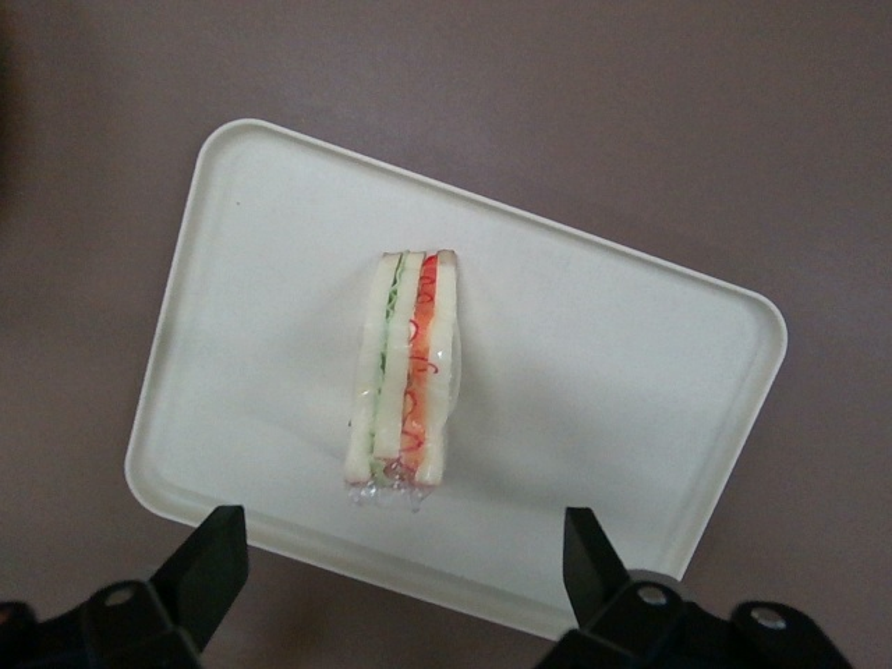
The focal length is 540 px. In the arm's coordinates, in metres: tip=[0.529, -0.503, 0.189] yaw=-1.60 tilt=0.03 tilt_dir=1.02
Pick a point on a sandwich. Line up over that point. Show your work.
Sandwich: pixel (406, 374)
Where the gripper would land: (429, 416)
Error right in the image ≈ -0.013 m
Error up in the image ≈ 0.018 m
Image right, in the arm's axes = (cos(yaw), sin(yaw)) = (cos(-1.60), sin(-1.60)) = (-0.029, -1.000)
Image up, in the arm's axes = (-sin(yaw), cos(yaw)) = (1.000, -0.029)
Move = error right × image right + error up × image up = -0.013 × (-0.029, -1.000) + 0.018 × (1.000, -0.029) = (0.018, 0.012) m
New position = tip + move = (0.529, -0.503) + (0.018, 0.012) = (0.547, -0.491) m
Length of the move = √(0.018² + 0.012²) = 0.022 m
Lined up before moving (within 0.02 m)? 0.022 ≥ 0.02, so no
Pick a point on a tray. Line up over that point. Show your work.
Tray: pixel (600, 377)
Where the gripper would land: (429, 416)
Error right in the image ≈ 0.105 m
Error up in the image ≈ 0.000 m
Image right, in the arm's axes = (cos(yaw), sin(yaw)) = (cos(-1.60), sin(-1.60)) = (-0.029, -1.000)
Image up, in the arm's axes = (-sin(yaw), cos(yaw)) = (1.000, -0.029)
Move = error right × image right + error up × image up = 0.105 × (-0.029, -1.000) + 0.000 × (1.000, -0.029) = (-0.003, -0.105) m
New position = tip + move = (0.529, -0.503) + (-0.003, -0.105) = (0.526, -0.608) m
Length of the move = √((-0.003)² + (-0.105)²) = 0.105 m
Lined up before moving (within 0.02 m)? 0.105 ≥ 0.02, so no
